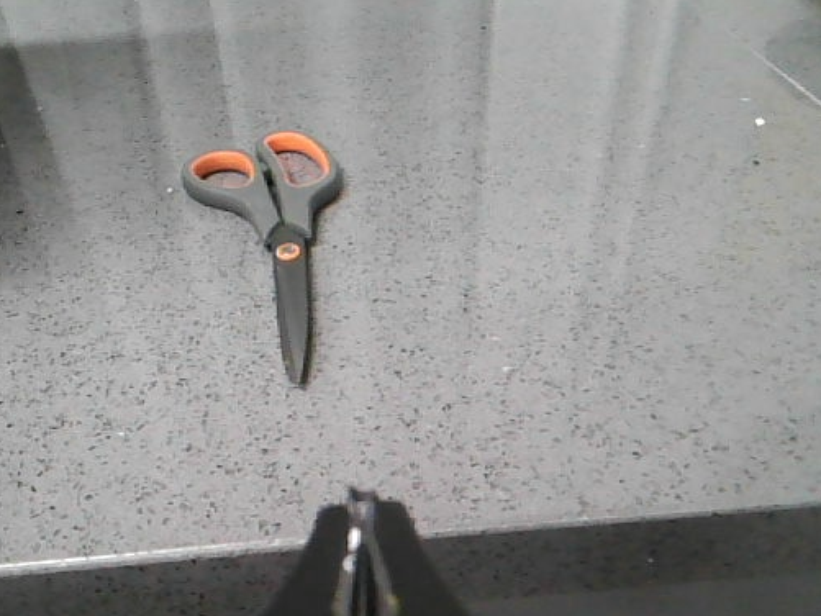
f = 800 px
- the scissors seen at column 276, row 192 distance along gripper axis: 31.5 centimeters
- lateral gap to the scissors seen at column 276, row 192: left: 4.1 centimeters
